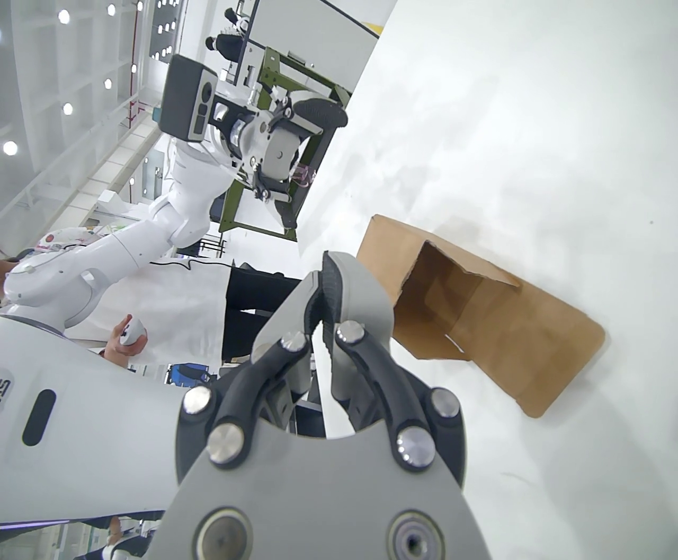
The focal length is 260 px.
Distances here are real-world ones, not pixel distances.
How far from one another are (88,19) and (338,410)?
7160 mm

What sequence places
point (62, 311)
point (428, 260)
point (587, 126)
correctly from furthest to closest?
point (62, 311) > point (428, 260) > point (587, 126)

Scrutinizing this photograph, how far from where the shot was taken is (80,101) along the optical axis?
4.353m

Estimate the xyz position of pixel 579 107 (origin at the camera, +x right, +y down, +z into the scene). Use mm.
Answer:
(185, -117, 171)

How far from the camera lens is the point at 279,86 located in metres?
0.764

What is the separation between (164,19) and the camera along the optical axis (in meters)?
4.690

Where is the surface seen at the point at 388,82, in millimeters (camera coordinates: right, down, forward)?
(91, -303, 410)

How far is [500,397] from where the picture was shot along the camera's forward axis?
191 mm

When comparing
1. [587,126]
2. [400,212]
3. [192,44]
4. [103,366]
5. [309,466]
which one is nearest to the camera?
[309,466]

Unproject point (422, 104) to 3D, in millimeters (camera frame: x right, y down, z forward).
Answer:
(119, -213, 330)

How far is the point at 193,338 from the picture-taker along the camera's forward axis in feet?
2.567

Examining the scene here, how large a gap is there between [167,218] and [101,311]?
0.431 meters

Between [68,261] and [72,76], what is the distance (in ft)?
21.145

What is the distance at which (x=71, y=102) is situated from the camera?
13.699 ft

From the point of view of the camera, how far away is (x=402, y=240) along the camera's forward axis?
211 millimetres

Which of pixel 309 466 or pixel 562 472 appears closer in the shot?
pixel 309 466

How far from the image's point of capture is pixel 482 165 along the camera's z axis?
24.1 cm

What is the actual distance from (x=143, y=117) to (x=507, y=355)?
781.2cm

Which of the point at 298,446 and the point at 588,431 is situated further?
the point at 588,431

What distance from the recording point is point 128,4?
4.442 metres

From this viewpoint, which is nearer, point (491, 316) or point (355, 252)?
point (491, 316)

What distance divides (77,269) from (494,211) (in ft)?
2.221

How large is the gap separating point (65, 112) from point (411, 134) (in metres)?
6.827
